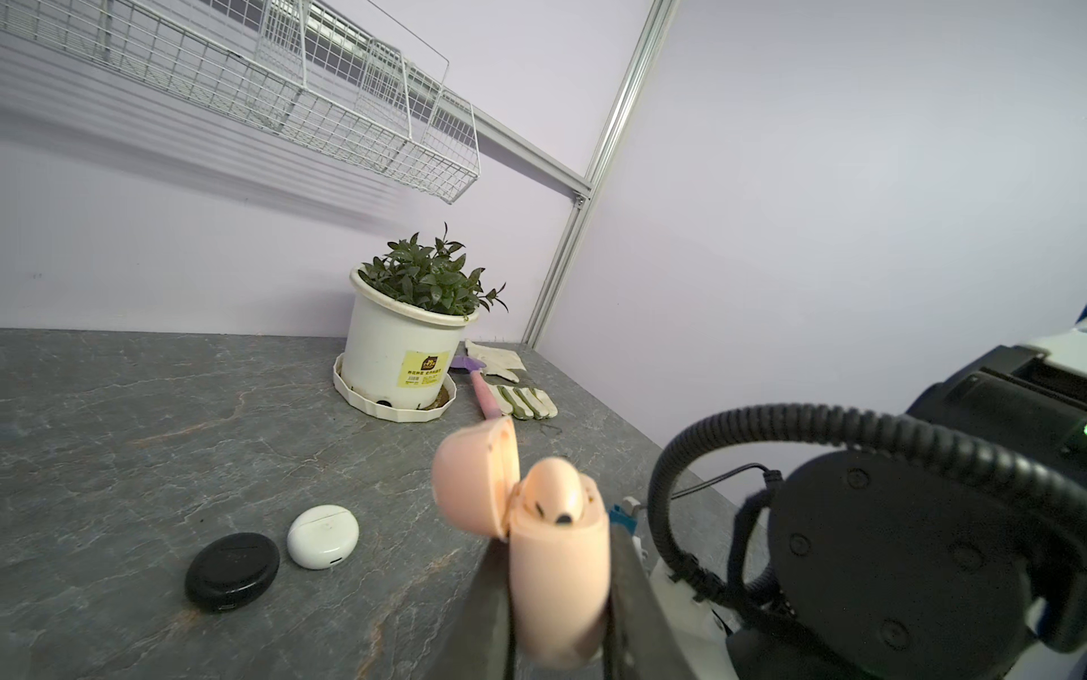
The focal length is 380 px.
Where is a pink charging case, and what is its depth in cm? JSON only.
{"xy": [545, 513], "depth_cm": 7.3}
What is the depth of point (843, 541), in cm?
9.6
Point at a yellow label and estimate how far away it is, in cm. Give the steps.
Location: (424, 366)
Endpoints: (401, 369), (446, 369)
Apparent size = 446 - 401 = 45 px
Physical size: about 5.7 cm
Depth = focal length * physical size / apparent size = 380 * 5.7 / 45 = 48.1 cm
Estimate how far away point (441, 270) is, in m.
0.463
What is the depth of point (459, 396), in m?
0.602
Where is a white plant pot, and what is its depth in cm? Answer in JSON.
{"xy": [402, 341], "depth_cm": 46.0}
